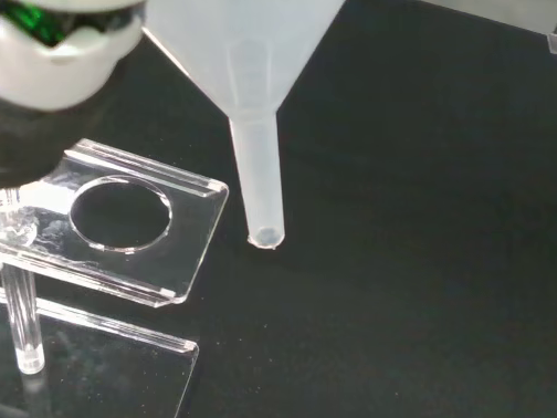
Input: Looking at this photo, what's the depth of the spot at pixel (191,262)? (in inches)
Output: I'd estimate 11.8in.
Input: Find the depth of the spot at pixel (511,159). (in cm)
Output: Looks like 67.4cm.
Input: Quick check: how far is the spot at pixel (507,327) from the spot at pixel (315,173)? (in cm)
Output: Roughly 21.0cm.
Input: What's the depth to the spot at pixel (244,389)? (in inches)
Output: Approximately 18.0in.
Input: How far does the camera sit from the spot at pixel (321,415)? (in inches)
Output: The depth is 17.9in.
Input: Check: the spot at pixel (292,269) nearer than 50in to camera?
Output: yep
